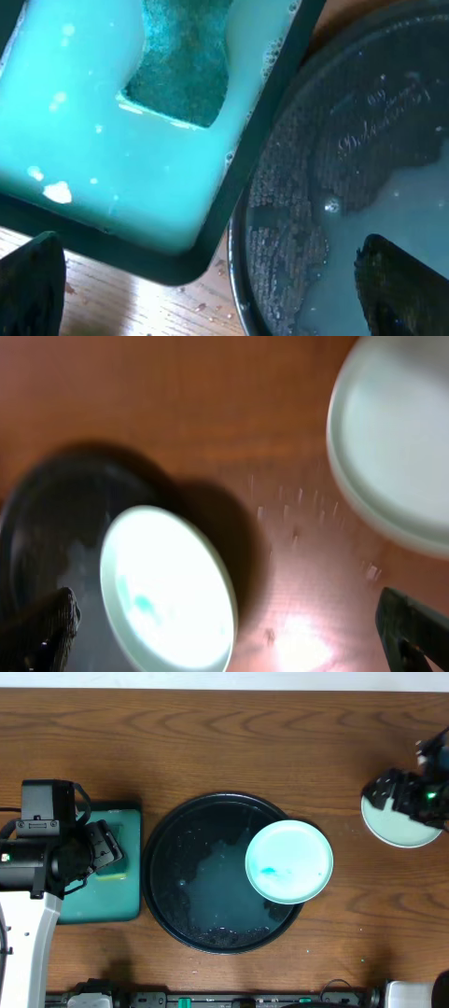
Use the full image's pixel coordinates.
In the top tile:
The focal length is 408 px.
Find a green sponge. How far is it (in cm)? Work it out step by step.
Location: (187, 30)
Endpoints: (145, 20), (225, 37)
Size in pixels = sqrt((225 - 145)**2 + (37 - 20)**2) = 82 px
Actual size ~ 5.4 cm
Distance = focal length * actual size / size in pixels = 408 * 5.4 / 82 = 26.9 cm
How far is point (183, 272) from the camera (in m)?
0.296
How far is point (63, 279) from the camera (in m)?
0.097
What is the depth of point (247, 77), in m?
0.295
